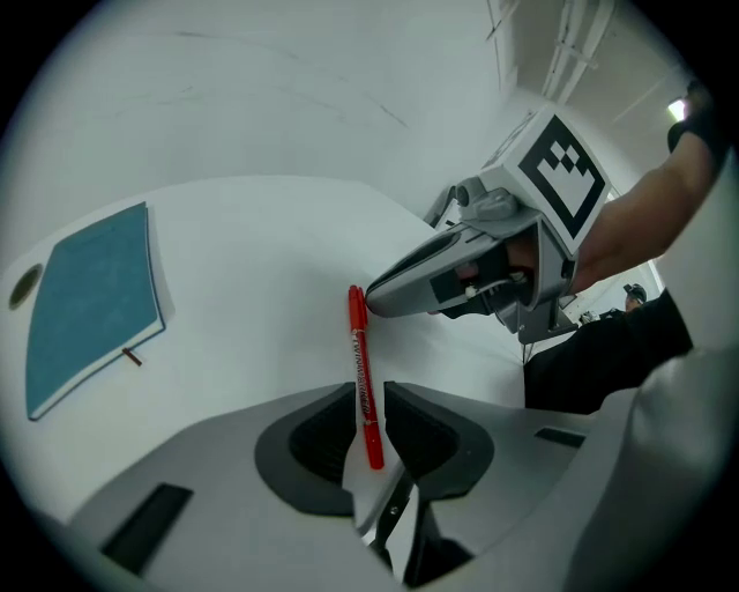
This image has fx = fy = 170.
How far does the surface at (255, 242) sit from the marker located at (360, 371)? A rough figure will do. approx. 16 cm
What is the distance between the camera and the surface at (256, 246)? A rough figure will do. approx. 16 cm
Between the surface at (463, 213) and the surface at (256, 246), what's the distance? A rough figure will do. approx. 20 cm
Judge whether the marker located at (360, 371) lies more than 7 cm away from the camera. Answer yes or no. yes
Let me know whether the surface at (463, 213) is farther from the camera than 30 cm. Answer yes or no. no
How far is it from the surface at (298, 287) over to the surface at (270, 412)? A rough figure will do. approx. 10 cm
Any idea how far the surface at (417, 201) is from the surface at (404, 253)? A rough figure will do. approx. 140 cm
